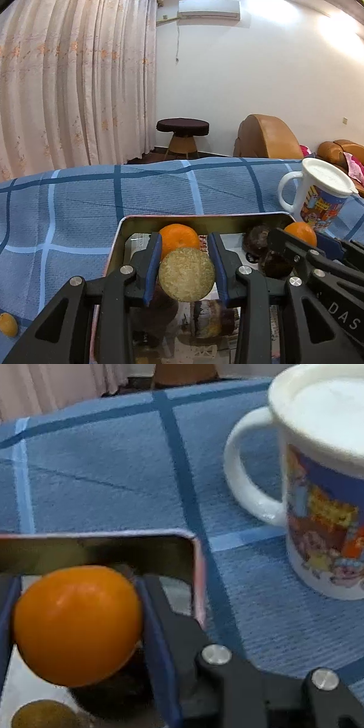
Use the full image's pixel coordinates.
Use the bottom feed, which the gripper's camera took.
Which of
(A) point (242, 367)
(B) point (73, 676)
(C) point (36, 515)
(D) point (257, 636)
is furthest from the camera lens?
(A) point (242, 367)

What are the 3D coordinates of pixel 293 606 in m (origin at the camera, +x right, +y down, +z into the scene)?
(0.061, 0.033, 0.192)

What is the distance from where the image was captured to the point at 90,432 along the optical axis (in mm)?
235

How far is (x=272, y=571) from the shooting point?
21.1 centimetres

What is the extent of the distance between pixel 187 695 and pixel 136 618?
36 millimetres

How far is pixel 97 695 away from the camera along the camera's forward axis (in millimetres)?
137

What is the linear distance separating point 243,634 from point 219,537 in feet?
0.223

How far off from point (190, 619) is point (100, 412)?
18.8 centimetres

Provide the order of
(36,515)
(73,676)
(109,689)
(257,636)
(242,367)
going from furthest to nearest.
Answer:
(242,367) > (36,515) > (257,636) > (109,689) > (73,676)

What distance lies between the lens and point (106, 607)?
101 millimetres

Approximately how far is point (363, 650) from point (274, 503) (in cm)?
10.1

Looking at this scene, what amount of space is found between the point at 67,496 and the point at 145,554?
8.1 centimetres

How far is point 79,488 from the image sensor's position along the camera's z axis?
0.748ft

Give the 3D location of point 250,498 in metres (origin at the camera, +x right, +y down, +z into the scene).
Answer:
(0.041, -0.027, 0.219)

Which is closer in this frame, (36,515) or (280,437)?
(280,437)

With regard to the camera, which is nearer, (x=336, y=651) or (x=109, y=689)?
(x=109, y=689)

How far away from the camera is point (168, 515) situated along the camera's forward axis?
0.761ft

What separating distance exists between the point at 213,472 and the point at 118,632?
15.4 cm

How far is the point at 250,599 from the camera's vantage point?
19.8 centimetres

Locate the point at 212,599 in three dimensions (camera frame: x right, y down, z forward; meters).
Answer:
(0.017, 0.028, 0.199)

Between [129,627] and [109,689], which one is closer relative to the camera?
[129,627]

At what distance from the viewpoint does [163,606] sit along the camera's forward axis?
106mm

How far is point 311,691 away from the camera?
7.8cm
